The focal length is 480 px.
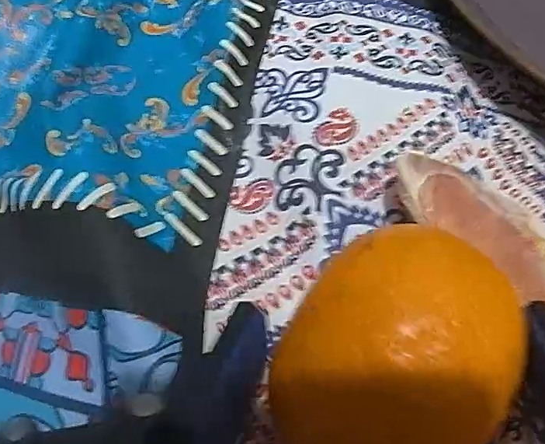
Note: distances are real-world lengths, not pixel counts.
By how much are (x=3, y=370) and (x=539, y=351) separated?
0.15 metres

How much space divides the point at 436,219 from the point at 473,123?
63 millimetres

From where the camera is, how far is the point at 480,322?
0.282 feet

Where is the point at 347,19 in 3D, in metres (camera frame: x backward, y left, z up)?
(-0.198, -0.031, 0.090)

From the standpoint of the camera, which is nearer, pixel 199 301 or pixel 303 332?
pixel 303 332

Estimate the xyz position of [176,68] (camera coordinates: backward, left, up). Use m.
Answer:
(-0.188, 0.042, 0.062)

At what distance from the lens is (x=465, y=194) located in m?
0.14

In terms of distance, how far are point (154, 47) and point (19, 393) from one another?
0.14 meters

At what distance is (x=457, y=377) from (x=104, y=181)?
115mm

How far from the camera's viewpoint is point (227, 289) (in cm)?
14.5

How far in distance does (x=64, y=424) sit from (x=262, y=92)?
13.7cm

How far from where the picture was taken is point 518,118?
0.18 m

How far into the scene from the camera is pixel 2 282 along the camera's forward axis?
0.14 metres

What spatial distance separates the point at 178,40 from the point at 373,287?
0.492 ft

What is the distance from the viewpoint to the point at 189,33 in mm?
196

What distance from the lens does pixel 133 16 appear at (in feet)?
0.64

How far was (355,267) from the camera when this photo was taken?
3.85 inches

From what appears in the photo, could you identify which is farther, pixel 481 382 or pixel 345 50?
pixel 345 50

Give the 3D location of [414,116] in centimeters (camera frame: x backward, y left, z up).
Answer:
(-17.6, -5.5, 4.1)

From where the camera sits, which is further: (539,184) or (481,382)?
(539,184)

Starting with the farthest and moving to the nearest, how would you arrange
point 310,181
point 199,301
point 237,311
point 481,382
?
point 310,181, point 199,301, point 237,311, point 481,382

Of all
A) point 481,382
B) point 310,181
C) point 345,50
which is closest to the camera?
point 481,382

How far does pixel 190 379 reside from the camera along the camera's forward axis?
8.8cm
